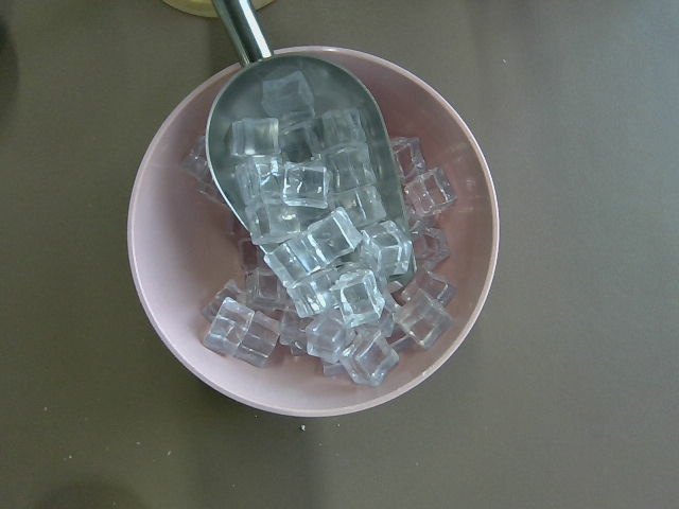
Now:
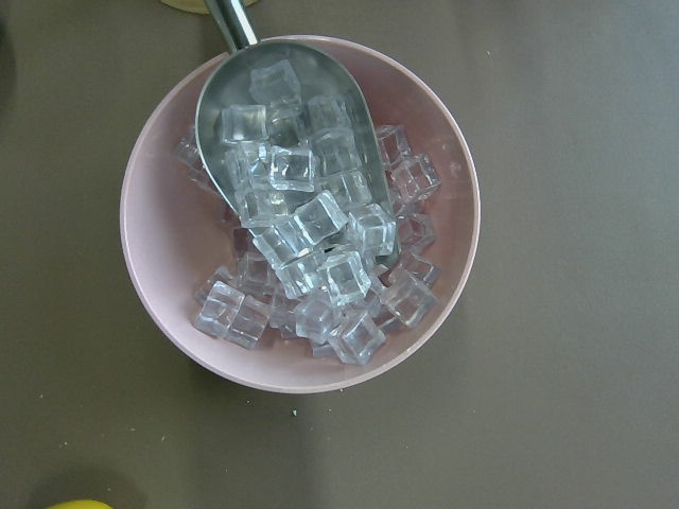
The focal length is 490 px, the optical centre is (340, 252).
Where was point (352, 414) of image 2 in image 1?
[362, 429]
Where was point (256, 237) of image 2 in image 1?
[267, 254]
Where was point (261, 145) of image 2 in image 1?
[273, 159]
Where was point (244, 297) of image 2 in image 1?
[254, 313]
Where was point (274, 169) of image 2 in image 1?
[287, 185]
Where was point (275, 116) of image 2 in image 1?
[287, 128]
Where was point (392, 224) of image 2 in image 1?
[407, 243]
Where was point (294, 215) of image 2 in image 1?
[307, 234]
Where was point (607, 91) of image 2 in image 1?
[625, 102]
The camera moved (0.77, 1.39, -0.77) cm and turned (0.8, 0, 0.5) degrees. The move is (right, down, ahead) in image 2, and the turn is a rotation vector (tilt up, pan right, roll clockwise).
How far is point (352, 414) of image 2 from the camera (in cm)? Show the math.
Match in image 1: (362, 429)
Lens distortion: small
With the camera's turn undone = (362, 429) rotated by (-0.8, 0, -0.5) degrees = (364, 437)
Parallax in y = 437 - 414 = 23 px
Pixels from centre = 437 - 252 = 185 px
Depth = (focal length * move down - pixels from centre * move ahead) / parallax = (490 * 1.39 - 185 * (-0.77)) / 23 = (681.1 - (-142.45)) / 23 = 823.55 / 23 = 35.8 cm
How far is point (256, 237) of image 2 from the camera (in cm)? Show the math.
Match in image 1: (267, 254)
Lens distortion: small
With the camera's turn undone = (267, 254) rotated by (-0.8, 0, -0.5) degrees = (267, 261)
Parallax in y = 261 - 237 = 24 px
Pixels from centre = 261 - 252 = 9 px
Depth = (focal length * move down - pixels from centre * move ahead) / parallax = (490 * 1.39 - 9 * (-0.77)) / 24 = (681.1 - (-6.93)) / 24 = 688.03 / 24 = 28.7 cm
